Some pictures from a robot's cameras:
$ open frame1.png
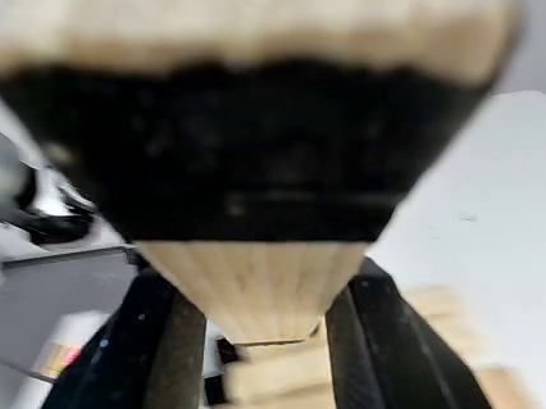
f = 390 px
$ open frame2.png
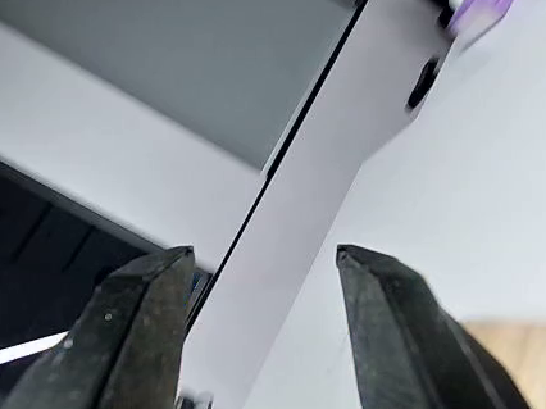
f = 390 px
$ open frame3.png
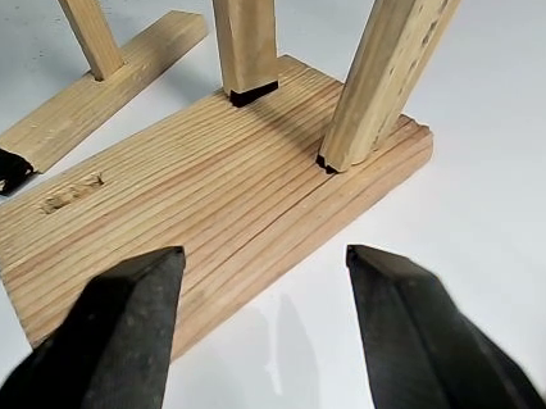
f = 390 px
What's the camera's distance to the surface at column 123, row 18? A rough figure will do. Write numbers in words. Forty-one centimetres
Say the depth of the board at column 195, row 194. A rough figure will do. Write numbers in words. Twenty-one centimetres
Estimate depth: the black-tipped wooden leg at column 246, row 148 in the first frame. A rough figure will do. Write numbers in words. Four centimetres
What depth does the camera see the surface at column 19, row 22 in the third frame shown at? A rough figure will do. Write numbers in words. Forty-two centimetres
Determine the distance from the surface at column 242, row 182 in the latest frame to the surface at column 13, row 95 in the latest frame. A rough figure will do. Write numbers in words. Twenty-five centimetres
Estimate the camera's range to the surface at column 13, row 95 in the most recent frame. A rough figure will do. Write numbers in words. Thirty-three centimetres
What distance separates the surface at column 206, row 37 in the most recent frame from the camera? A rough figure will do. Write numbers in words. Thirty-seven centimetres
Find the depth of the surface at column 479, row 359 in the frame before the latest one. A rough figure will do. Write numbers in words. Six centimetres
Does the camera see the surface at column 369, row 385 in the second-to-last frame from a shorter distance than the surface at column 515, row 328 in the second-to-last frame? Yep
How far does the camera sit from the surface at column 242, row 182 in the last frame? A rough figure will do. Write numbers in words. Twenty-one centimetres
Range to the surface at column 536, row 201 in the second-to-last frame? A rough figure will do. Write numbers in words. Thirty-four centimetres
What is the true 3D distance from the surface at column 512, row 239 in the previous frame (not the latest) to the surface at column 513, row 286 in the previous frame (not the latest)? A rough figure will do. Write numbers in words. Five centimetres
